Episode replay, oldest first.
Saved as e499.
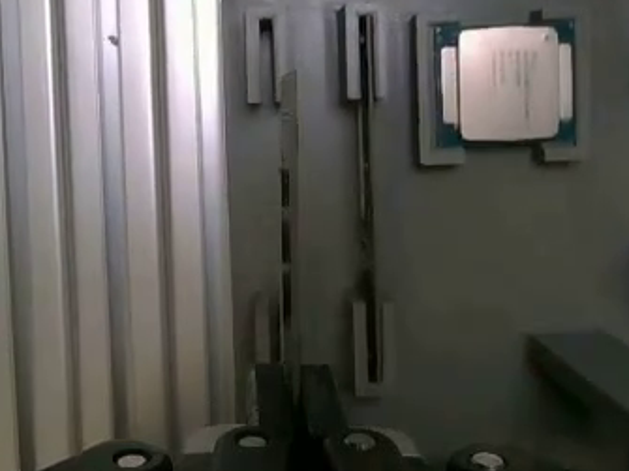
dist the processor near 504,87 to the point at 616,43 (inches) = 2
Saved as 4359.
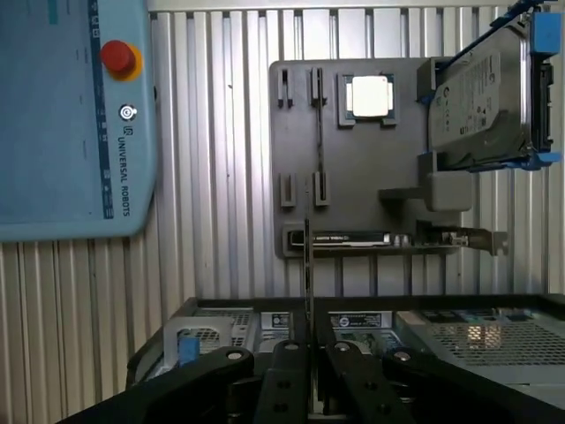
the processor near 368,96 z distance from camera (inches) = 14
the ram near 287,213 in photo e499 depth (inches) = 11
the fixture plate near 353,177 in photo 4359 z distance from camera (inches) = 15
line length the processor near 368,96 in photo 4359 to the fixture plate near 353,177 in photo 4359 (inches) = 3
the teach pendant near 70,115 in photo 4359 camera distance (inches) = 14
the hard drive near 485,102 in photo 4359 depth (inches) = 11
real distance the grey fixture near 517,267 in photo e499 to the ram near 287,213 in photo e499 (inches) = 4
